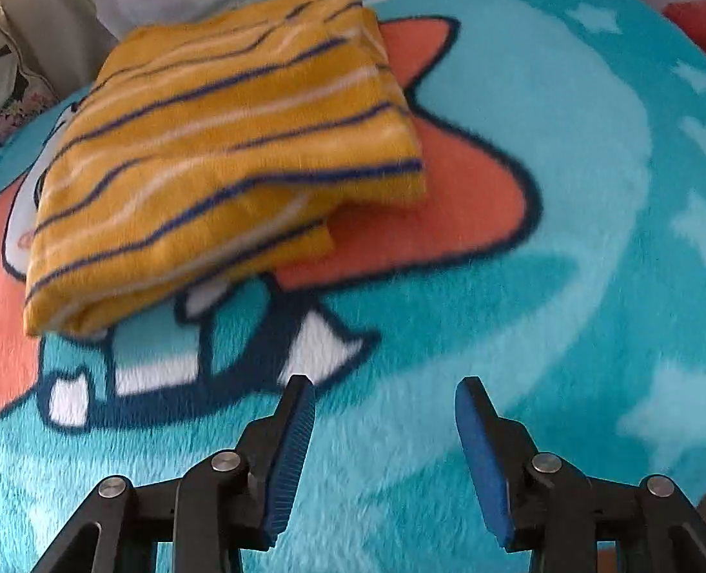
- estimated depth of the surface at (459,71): 24.1 cm.
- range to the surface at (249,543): 6.5 cm.
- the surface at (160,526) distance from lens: 6.5 cm.
